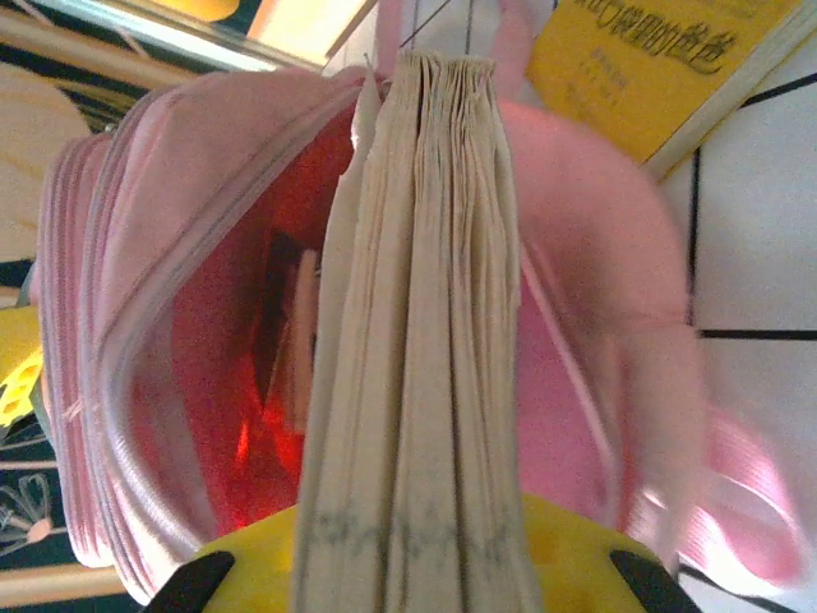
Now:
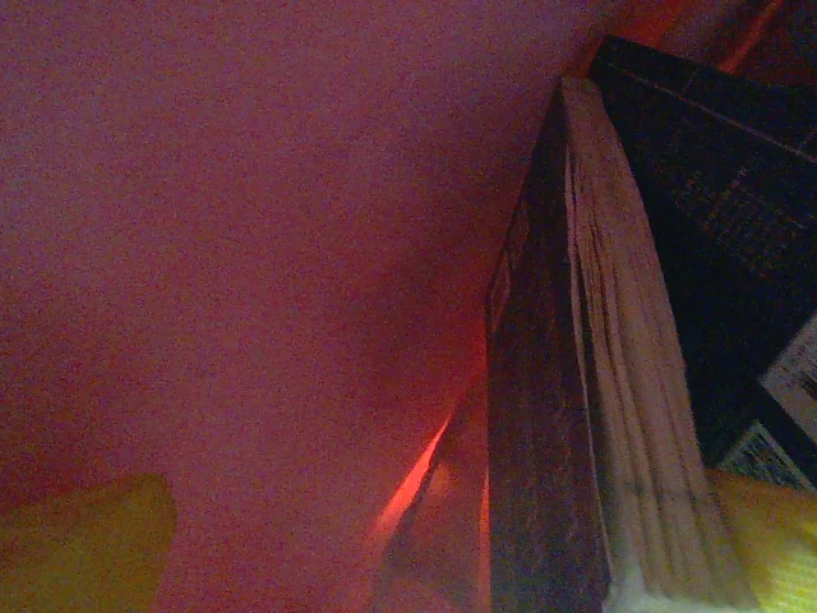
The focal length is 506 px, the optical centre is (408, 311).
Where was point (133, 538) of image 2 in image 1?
on the gripper
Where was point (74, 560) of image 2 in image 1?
on the gripper
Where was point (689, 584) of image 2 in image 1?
on the gripper
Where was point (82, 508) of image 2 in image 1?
on the gripper
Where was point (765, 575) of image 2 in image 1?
on the gripper
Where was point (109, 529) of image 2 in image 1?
on the gripper
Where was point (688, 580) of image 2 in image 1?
on the gripper
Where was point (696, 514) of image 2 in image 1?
on the gripper
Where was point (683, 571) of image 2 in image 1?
on the gripper
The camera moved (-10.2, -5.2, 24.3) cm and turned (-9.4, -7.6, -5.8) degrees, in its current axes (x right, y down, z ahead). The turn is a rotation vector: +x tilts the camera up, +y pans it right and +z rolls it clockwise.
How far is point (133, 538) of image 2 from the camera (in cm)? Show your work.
Match in image 1: it moves with the camera, so can't triangulate
Estimated depth ≈ 8.1 cm
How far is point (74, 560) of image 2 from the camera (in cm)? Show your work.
Match in image 1: it moves with the camera, so can't triangulate
Estimated depth ≈ 6.8 cm
